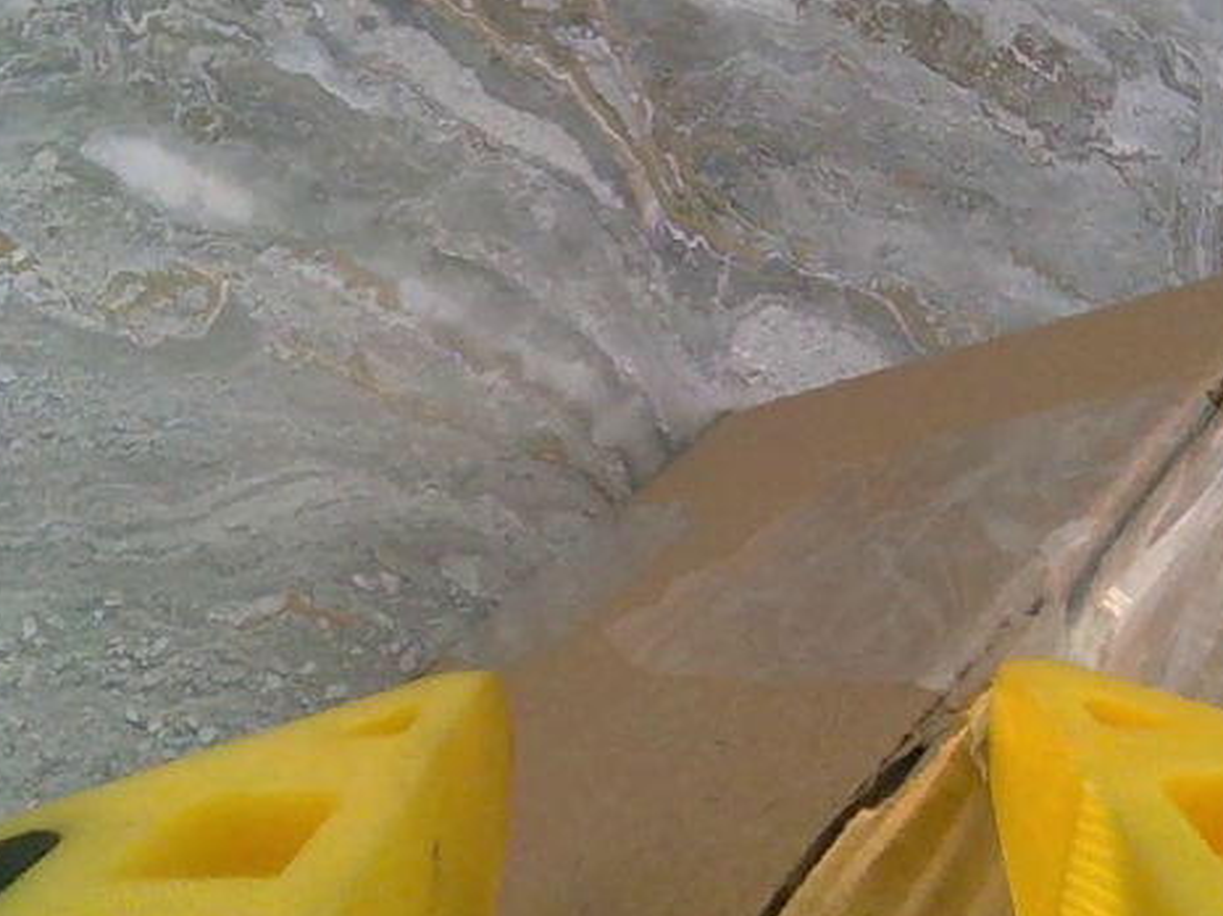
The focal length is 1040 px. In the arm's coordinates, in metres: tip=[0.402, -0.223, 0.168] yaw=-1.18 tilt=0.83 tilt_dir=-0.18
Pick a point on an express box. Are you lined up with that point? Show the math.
Express box: pixel (874, 575)
Spot straight below the gripper: (387, 633)
Offset right in the picture ≈ 0.027 m
Offset up in the picture ≈ 0.013 m
Picture right, in the arm's axes = (cos(yaw), sin(yaw)) = (cos(-1.18), sin(-1.18)) = (0.381, -0.925)
Picture up, in the arm's axes = (-sin(yaw), cos(yaw)) = (0.925, 0.381)
Move = offset right × picture right + offset up × picture up = 0.027 × (0.381, -0.925) + 0.013 × (0.925, 0.381) = (0.022, -0.020) m
Goal = tip + move = (0.402, -0.223) + (0.022, -0.020) = (0.424, -0.243) m
Distance to move = √(0.022² + (-0.020)²) = 0.030 m
Lined up (within 0.02 m)? 0.030 ≥ 0.02, so no
